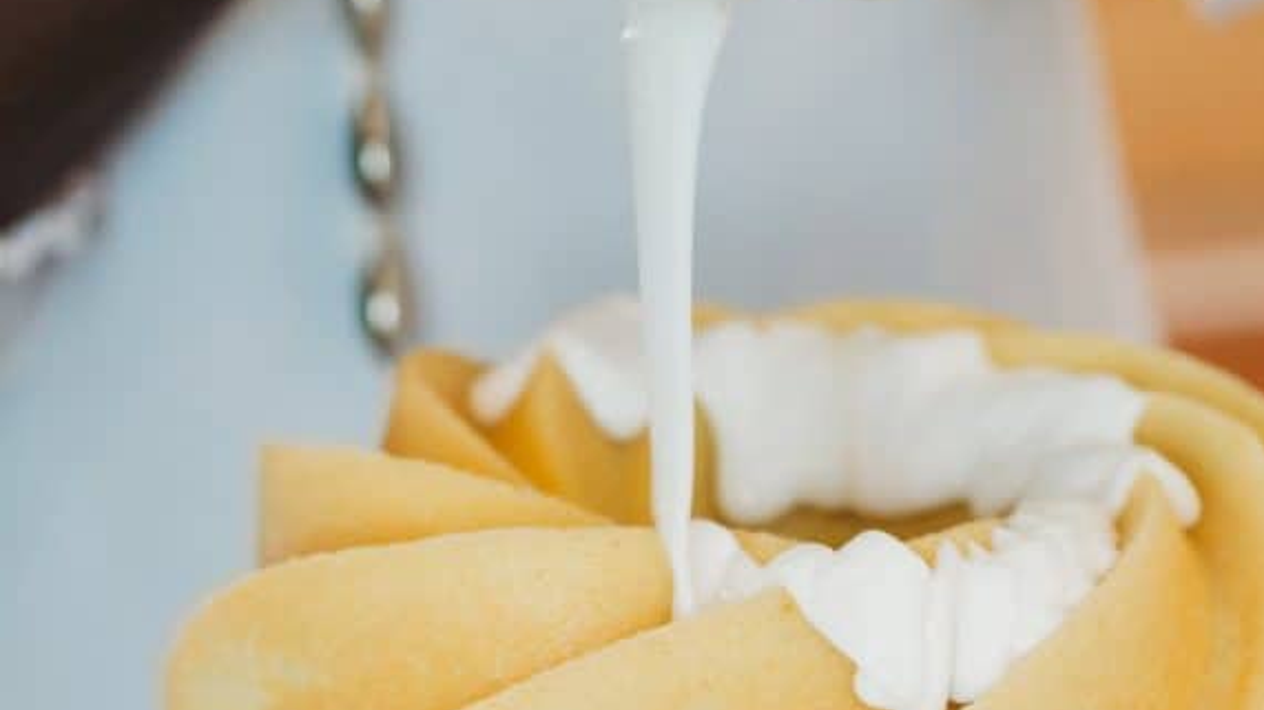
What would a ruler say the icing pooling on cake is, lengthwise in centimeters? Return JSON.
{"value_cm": 14.1}

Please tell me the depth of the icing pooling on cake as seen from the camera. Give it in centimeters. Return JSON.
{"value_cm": 91.3}

